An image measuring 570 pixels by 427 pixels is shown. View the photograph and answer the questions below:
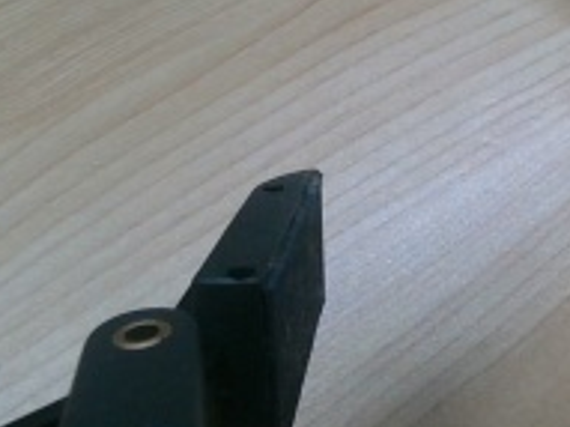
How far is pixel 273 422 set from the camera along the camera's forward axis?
8.0 cm

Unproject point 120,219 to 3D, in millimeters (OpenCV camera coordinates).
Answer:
(-39, 1, 168)

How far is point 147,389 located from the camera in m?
0.06

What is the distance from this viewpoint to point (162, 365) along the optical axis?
6.7 cm

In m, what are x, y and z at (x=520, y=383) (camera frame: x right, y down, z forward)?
(0.050, 0.036, 0.133)

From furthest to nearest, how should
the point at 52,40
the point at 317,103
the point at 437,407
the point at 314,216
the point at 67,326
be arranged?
the point at 52,40 > the point at 317,103 > the point at 67,326 > the point at 437,407 > the point at 314,216

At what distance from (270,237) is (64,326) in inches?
3.44

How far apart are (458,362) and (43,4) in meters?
0.17

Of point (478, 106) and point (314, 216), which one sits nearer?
point (314, 216)

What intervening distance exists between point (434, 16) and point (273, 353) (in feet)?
0.47

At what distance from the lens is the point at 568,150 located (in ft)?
0.52

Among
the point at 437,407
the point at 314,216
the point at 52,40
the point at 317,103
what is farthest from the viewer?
the point at 52,40

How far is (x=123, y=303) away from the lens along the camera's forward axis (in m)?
0.16

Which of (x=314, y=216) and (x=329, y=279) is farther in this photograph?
(x=329, y=279)

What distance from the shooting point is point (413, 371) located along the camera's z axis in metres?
0.14

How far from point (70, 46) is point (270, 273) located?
149mm

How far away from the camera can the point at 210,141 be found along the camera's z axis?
0.580 ft

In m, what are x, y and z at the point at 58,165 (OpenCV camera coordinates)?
(-0.057, -0.013, 0.179)

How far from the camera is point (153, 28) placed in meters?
0.20

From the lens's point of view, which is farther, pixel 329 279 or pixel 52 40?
pixel 52 40

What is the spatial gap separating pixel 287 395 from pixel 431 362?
0.206 feet

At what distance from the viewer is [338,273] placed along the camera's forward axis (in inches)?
5.99

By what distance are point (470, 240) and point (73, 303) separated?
93mm
